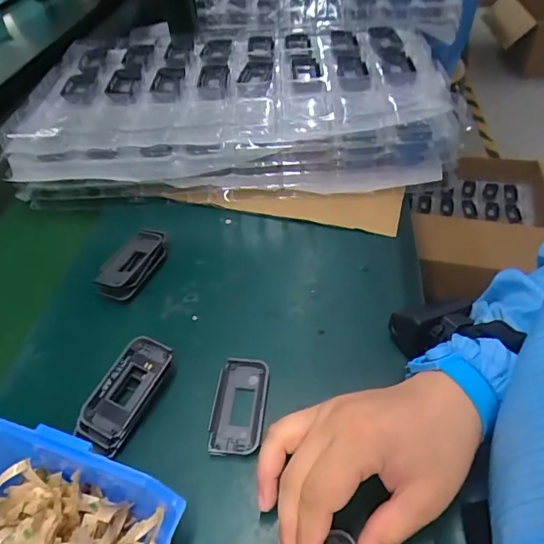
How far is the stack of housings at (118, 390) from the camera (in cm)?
34.4
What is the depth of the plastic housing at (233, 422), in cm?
33.9
